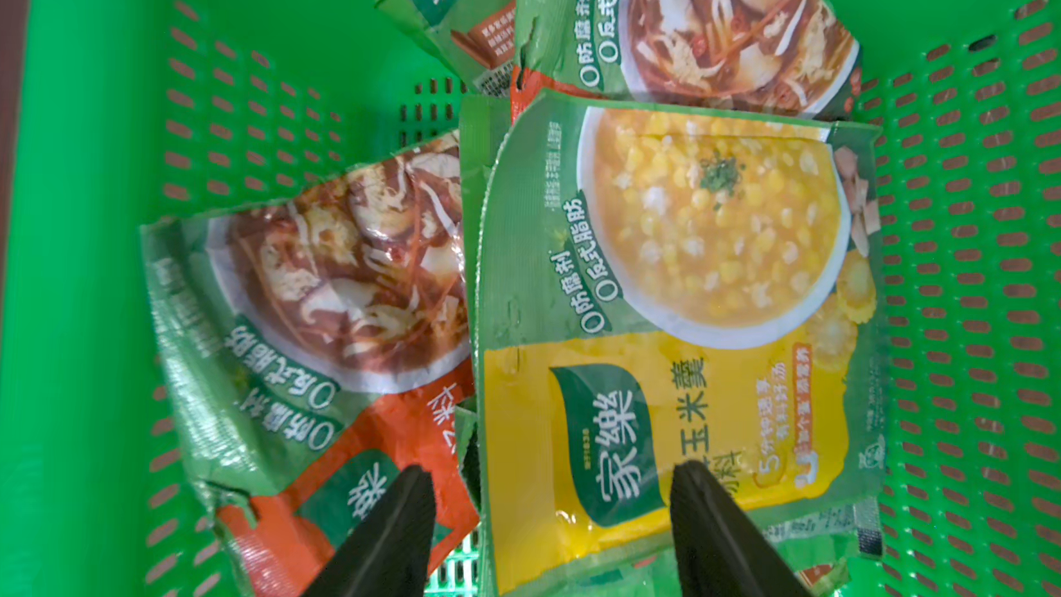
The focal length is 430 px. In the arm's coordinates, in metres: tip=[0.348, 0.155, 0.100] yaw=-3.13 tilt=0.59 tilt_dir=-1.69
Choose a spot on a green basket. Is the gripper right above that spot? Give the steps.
Green basket: at (219, 72)
Spot straight below the gripper: (555, 460)
Gap right in the picture ≈ -0.090 m
Gap up in the picture ≈ 0.094 m
Picture right, in the arm's axes = (cos(yaw), sin(yaw)) = (cos(-3.13), sin(-3.13)) = (-1.000, -0.012)
Picture up, in the arm's axes = (-sin(yaw), cos(yaw)) = (0.012, -1.000)
Move = gap right · picture right + gap up · picture up = -0.090 · (-1.000, -0.012) + 0.094 · (0.012, -1.000) = (0.091, -0.093) m
New position = tip + move = (0.348, 0.155) + (0.091, -0.093) = (0.439, 0.062) m
Length of the move = √(0.091² + (-0.093)²) = 0.130 m
Lined up (within 0.02 m)? 0.130 ≥ 0.02, so no
